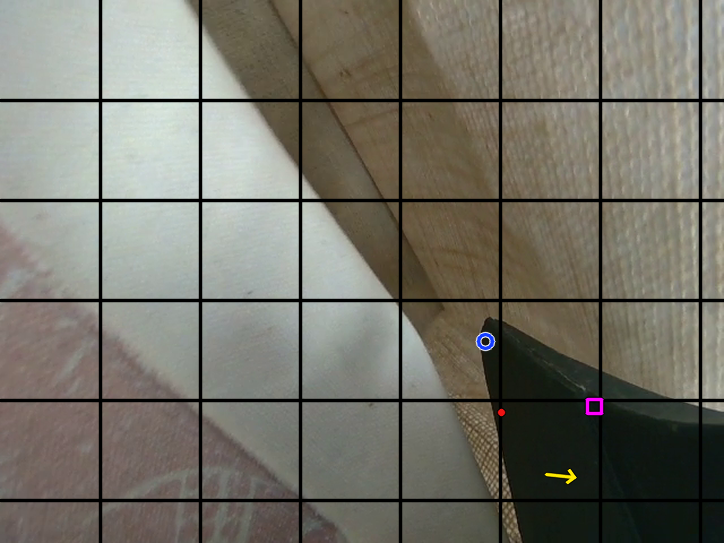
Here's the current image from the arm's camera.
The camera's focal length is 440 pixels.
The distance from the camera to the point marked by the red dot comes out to 12.7 cm.
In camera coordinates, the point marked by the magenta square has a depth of 8.0 cm.
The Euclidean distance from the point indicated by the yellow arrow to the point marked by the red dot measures 4.0 cm.
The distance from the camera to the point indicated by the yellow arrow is 8.6 cm.
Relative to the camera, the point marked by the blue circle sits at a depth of 14.6 cm.
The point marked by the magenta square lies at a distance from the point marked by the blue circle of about 6.7 cm.
